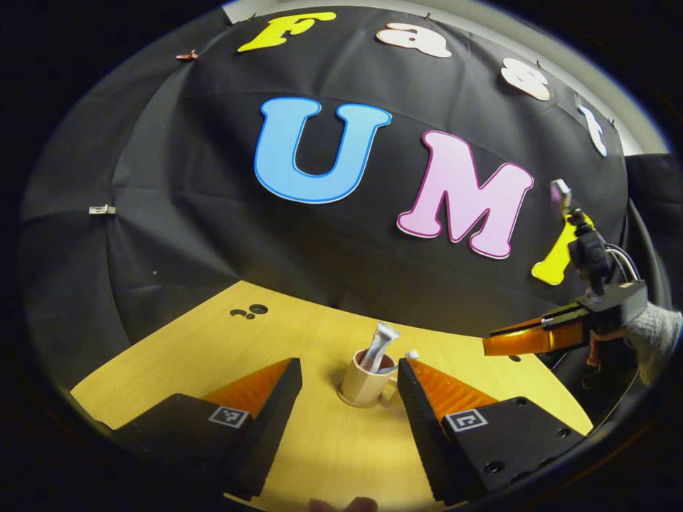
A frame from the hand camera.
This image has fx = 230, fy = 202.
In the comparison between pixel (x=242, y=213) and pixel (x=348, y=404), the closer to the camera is pixel (x=348, y=404).
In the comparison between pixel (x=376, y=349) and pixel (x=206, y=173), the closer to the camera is pixel (x=376, y=349).
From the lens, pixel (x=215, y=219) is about 0.61m away.
